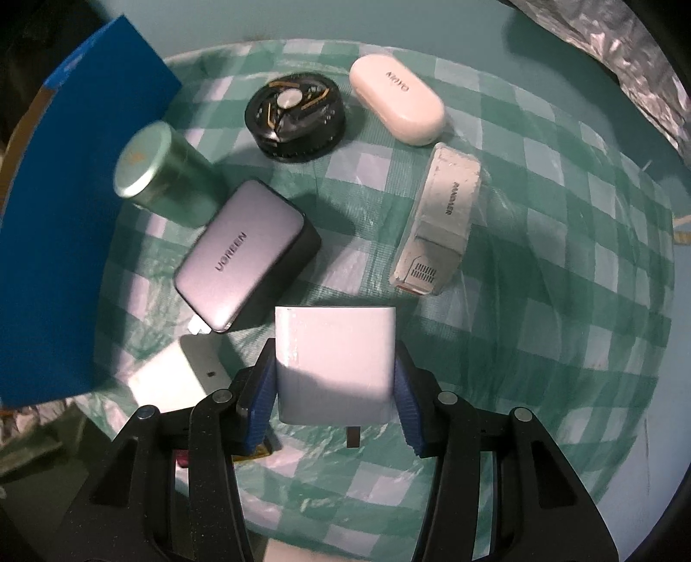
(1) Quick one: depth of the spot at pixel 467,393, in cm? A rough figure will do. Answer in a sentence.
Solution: Relative to the camera, the spot at pixel 467,393 sits at a depth of 12 cm.
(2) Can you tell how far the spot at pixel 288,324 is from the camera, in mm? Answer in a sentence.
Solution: The camera sees the spot at pixel 288,324 at a depth of 101 mm.
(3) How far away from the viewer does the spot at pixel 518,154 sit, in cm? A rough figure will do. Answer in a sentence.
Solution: The z-distance from the camera to the spot at pixel 518,154 is 13 cm.
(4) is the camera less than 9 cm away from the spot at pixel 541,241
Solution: No
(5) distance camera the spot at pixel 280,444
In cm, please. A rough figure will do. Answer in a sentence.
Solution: From where the picture was taken, the spot at pixel 280,444 is about 13 cm away.
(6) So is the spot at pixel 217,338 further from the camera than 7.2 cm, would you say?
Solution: Yes
